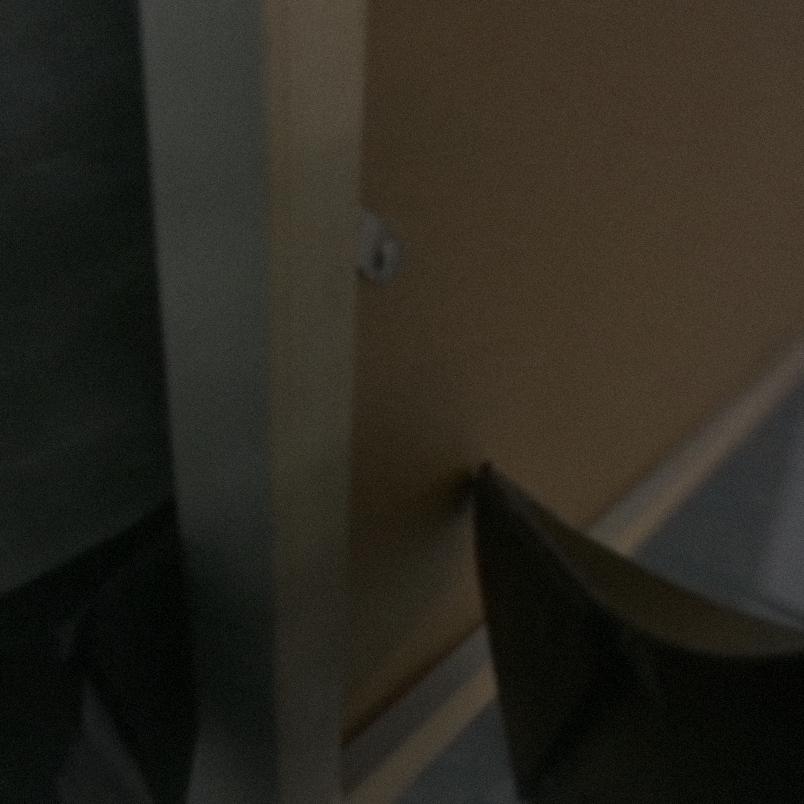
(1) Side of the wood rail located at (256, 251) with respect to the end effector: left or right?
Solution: Left
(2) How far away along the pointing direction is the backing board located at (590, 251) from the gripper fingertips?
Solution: 6.0 cm
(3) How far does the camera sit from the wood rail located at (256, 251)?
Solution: 8.6 cm
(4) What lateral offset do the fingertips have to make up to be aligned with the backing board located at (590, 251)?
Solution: 5.9 cm to the right
